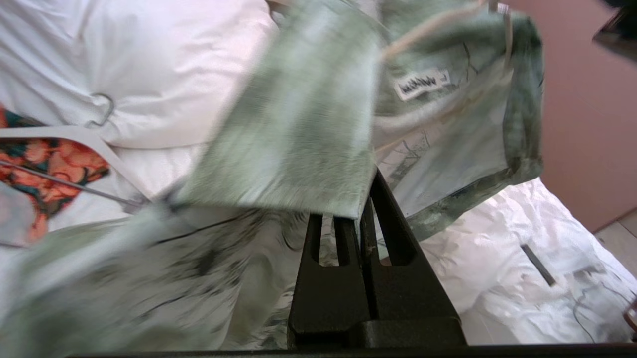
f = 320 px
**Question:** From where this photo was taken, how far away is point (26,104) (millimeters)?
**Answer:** about 731 mm

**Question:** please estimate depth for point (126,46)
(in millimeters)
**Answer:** about 753 mm

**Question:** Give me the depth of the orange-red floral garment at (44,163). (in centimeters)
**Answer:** about 71.1 cm

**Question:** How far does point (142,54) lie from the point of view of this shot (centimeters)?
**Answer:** about 77.1 cm

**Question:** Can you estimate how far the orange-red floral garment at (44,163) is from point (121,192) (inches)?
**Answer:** about 6.3 in

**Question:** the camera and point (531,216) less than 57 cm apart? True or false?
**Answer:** false

